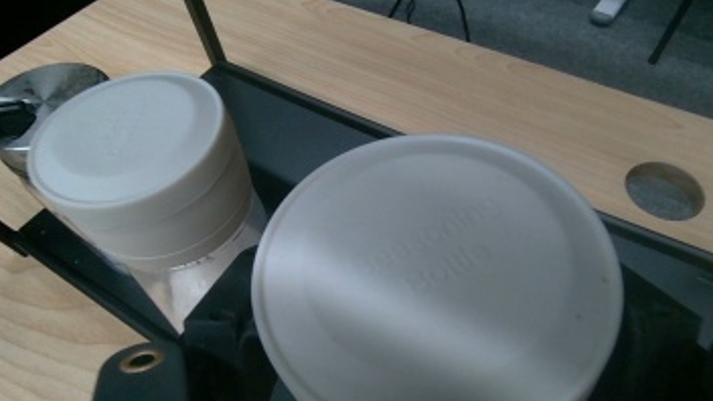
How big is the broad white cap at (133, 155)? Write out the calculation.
True span ≈ 6.0 cm
Edge pixels: (108, 81), (170, 266)
Span in pixels = √((170 − 108)² + (266 − 81)²) = 195 px
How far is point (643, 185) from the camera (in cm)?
30.1
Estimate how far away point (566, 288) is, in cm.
6.4
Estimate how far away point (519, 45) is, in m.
1.494
